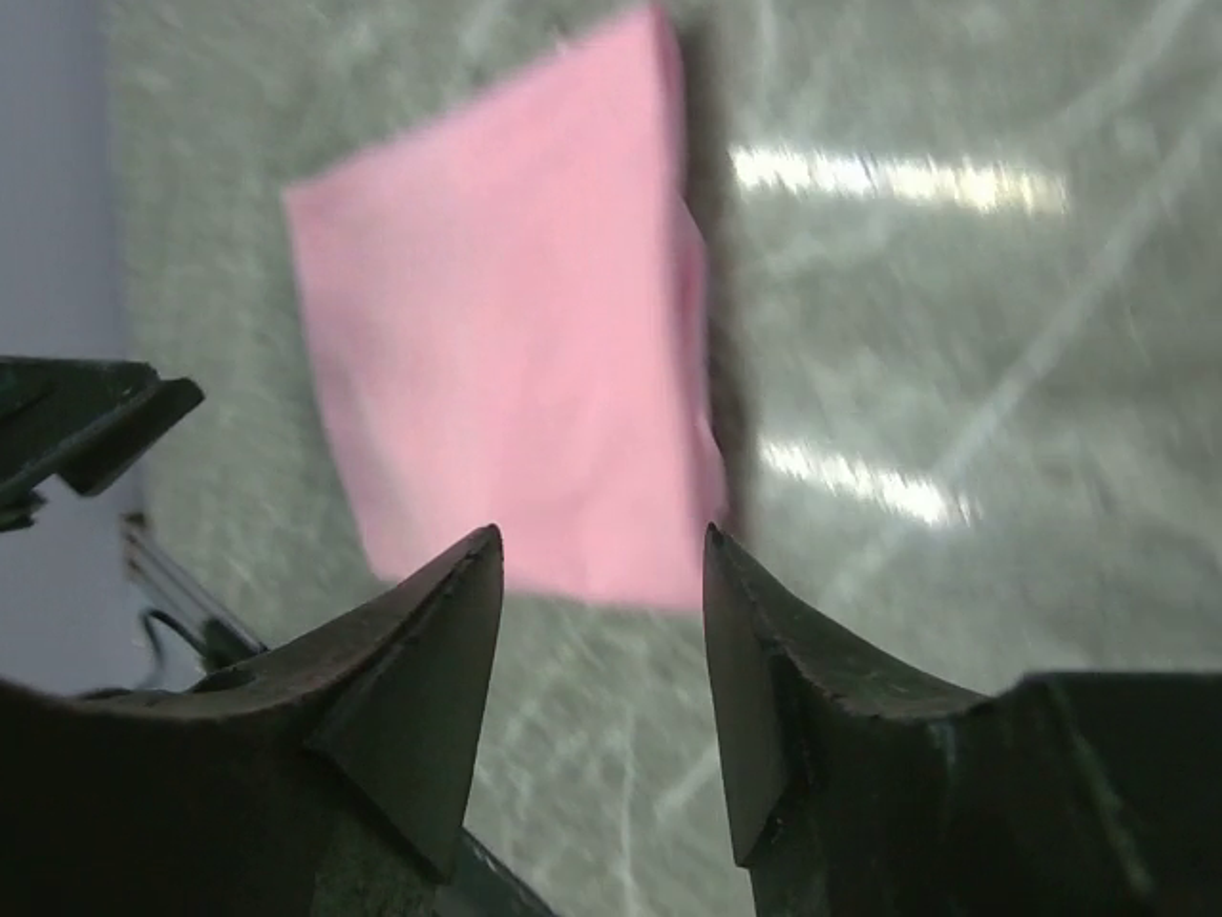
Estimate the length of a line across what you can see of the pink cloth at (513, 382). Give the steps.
Actual size: about 20.5 cm
Edge pixels: (478, 100), (539, 591)
Size in the image = sqrt((539 - 478)^2 + (591 - 100)^2) = 495 px
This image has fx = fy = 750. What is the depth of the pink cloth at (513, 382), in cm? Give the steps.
Distance = focal length * actual size / size in the image = 750 * 20.5 / 495 = 31.1 cm
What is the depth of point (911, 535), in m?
0.235
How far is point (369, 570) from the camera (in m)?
0.453
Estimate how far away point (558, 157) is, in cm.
28.5
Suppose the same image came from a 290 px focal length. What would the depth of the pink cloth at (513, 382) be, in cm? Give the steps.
Distance = focal length * actual size / size in the image = 290 * 20.5 / 495 = 12.0 cm
